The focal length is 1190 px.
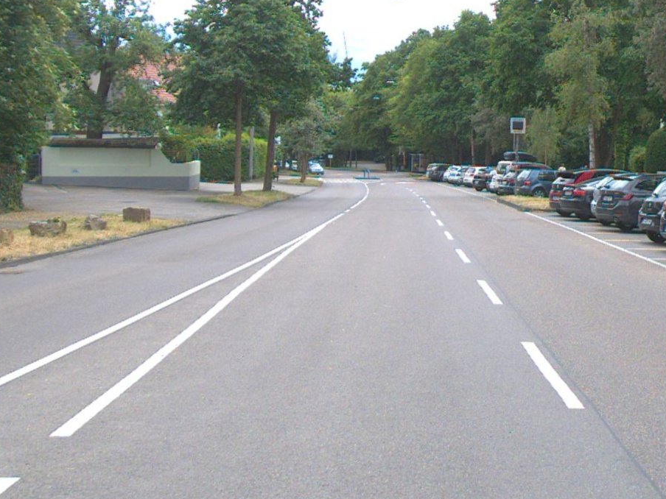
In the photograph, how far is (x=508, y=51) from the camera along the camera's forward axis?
54169mm

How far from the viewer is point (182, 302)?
46.0ft

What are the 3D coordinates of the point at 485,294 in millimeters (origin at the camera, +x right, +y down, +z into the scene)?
(1903, 534, 14767)

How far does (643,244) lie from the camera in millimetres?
24572

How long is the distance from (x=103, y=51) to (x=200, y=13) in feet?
37.9

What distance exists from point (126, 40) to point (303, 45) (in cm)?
1278

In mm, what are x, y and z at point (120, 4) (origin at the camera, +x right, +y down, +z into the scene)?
(-9664, -10693, 55147)

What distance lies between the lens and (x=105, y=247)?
23.1 metres

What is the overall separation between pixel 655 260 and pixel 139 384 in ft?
45.3

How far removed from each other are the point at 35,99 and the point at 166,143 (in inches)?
1103

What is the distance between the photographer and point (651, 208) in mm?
25221

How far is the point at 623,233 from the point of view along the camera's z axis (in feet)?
93.2

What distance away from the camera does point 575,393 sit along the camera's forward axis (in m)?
8.25

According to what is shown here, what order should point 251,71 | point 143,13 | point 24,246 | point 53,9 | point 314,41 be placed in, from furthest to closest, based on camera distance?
point 143,13 → point 314,41 → point 251,71 → point 53,9 → point 24,246

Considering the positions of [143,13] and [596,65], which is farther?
[143,13]

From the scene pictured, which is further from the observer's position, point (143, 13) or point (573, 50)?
point (143, 13)

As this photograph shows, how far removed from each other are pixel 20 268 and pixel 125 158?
1466 inches

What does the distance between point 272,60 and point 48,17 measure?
1627cm

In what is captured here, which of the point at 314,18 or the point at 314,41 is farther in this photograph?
the point at 314,18

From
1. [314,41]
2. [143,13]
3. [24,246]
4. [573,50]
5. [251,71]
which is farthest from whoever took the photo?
[143,13]

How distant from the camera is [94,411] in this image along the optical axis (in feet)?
25.9

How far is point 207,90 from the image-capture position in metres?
44.5

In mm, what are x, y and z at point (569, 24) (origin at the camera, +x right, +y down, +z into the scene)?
(11380, -10333, 56090)
